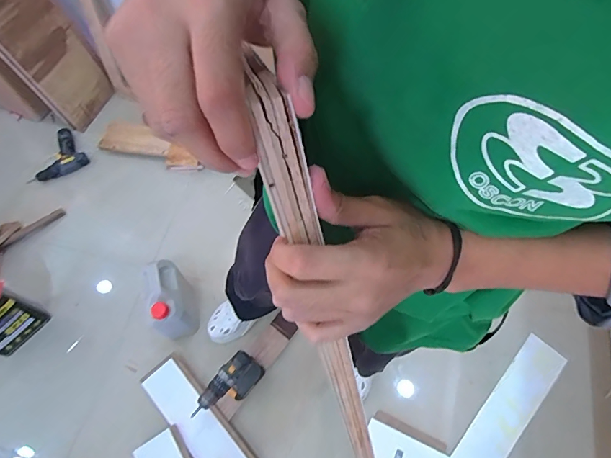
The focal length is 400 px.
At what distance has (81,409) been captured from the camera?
1.23 metres

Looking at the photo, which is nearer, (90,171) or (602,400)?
(602,400)

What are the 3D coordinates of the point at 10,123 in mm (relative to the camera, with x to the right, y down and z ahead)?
(-1248, -446, 1695)

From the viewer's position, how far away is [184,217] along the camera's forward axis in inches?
56.61

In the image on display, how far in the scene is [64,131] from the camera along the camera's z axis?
1551 mm

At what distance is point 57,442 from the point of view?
3.819ft

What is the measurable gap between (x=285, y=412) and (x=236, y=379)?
0.874ft

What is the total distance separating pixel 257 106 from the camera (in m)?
0.17

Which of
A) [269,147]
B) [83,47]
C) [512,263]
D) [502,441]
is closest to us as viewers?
[269,147]

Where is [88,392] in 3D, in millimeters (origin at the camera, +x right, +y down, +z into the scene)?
(-688, 517, 1268)

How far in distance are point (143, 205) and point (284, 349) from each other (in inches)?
29.23

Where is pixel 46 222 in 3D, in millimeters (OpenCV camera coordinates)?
(-920, -22, 1424)

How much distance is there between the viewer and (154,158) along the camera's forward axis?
151.2cm

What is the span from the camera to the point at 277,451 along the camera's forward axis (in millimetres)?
1121

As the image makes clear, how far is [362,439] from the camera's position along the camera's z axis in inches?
14.66

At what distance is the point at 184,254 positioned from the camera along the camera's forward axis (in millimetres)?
1365

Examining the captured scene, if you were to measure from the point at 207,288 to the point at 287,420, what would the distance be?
0.48 m

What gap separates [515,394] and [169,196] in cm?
129.9

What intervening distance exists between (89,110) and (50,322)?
84.9 centimetres

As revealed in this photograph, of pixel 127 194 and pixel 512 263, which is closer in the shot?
pixel 512 263

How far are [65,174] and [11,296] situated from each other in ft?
1.84

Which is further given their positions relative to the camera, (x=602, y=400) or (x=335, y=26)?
(x=602, y=400)

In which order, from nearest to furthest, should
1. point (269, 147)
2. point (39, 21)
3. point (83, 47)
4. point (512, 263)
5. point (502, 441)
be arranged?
point (269, 147) → point (512, 263) → point (502, 441) → point (39, 21) → point (83, 47)
